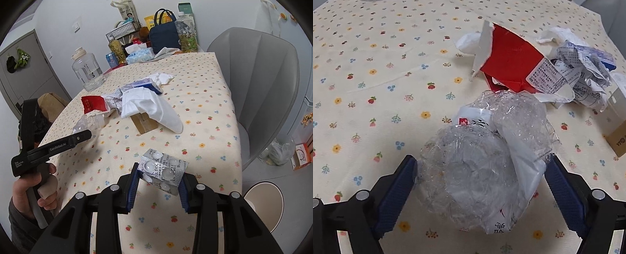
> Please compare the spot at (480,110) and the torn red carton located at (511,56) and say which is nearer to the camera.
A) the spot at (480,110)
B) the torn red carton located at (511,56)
A
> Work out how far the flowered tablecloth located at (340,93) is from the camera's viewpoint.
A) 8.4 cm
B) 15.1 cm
B
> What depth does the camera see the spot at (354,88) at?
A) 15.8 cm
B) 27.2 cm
A
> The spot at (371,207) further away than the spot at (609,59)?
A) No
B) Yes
A
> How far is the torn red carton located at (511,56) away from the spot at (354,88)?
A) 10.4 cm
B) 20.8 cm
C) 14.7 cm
C
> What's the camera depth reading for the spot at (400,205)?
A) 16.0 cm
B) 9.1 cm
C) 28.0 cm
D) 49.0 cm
B
